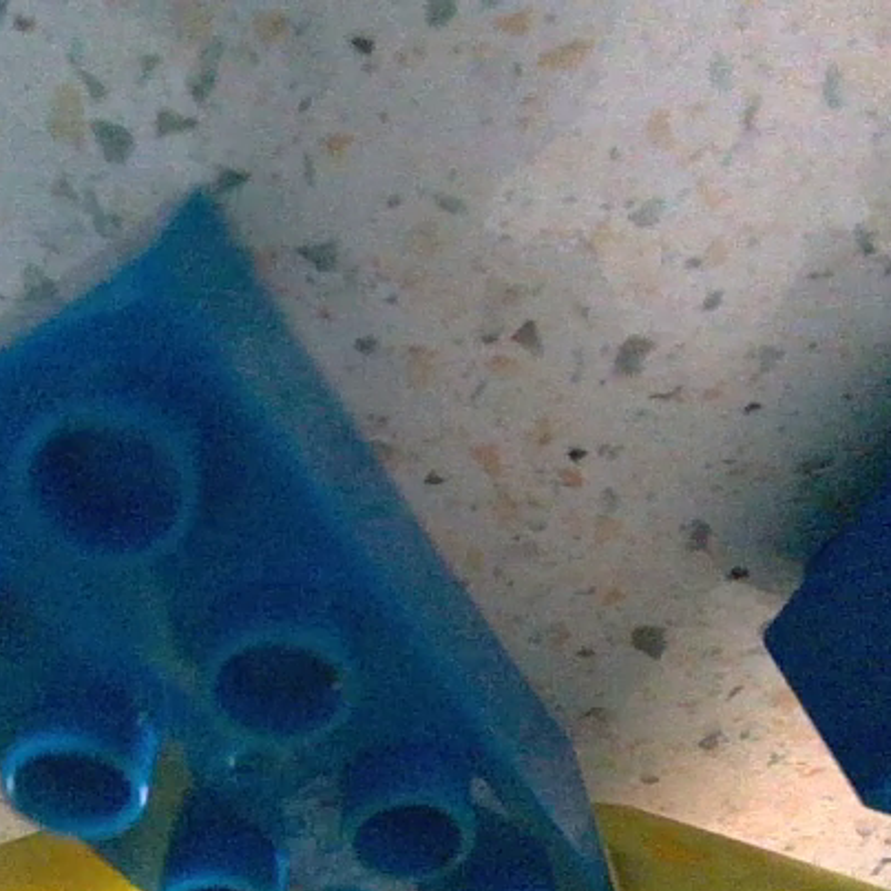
| distance, fingertips to the blue brick | 4.9 centimeters |
